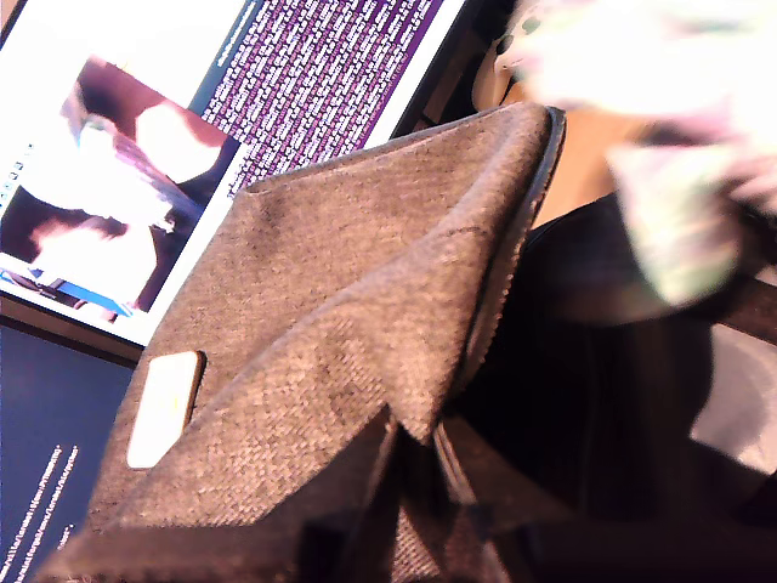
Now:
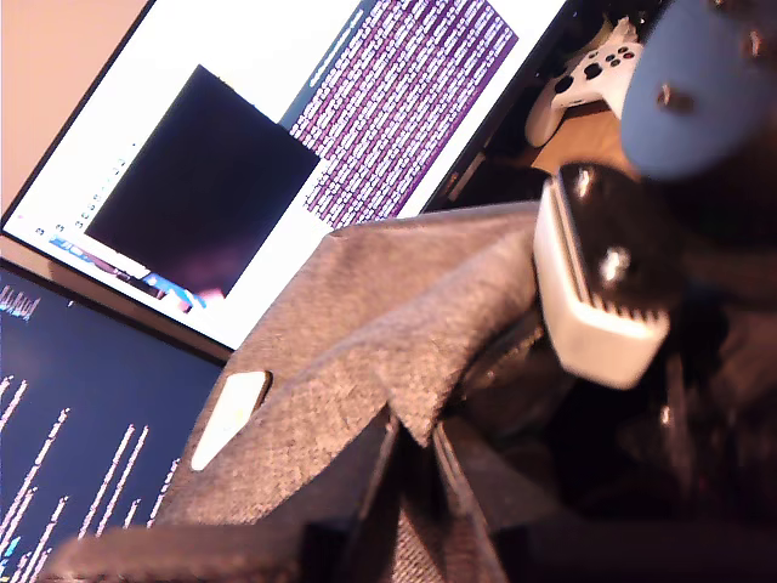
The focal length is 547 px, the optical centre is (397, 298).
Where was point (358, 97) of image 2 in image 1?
[274, 74]
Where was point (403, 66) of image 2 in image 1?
[320, 36]
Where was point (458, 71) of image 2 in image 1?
[381, 37]
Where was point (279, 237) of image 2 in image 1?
[206, 232]
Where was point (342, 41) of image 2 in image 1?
[248, 15]
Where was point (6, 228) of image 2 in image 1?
out of view
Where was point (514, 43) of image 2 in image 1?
[439, 3]
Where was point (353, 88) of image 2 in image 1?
[267, 64]
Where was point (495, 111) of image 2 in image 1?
[429, 77]
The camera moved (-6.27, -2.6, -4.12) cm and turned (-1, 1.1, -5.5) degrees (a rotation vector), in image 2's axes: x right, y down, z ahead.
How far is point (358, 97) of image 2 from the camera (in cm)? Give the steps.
Same point in image 1: (274, 74)
Lens distortion: small
Corrected for the turn = (274, 74) rotated by (1, -1.1, 5.5) degrees = (285, 50)
Shift in x = 285 − 358 = -73 px
Pixels from centre = 285 − 397 = -112 px
Depth = (focal length × move right − pixels from centre × move ahead) / shift = (547 × (-6.27) − (-112) × (-4.12)) / (-73) = (-3429.69 − 461.44) / (-73) = -3891.13 / (-73) = 53.3 cm
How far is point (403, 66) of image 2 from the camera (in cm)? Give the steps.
Same point in image 1: (320, 36)
Lens distortion: small
Corrected for the turn = (320, 36) rotated by (1, -1.1, 5.5) degrees = (335, 17)
Shift in x = 335 − 403 = -68 px
Pixels from centre = 335 − 397 = -62 px
Depth = (focal length × move right − pixels from centre × move ahead) / shift = (547 × (-6.27) − (-62) × (-4.12)) / (-68) = (-3429.69 − 255.44) / (-68) = -3685.13 / (-68) = 54.2 cm
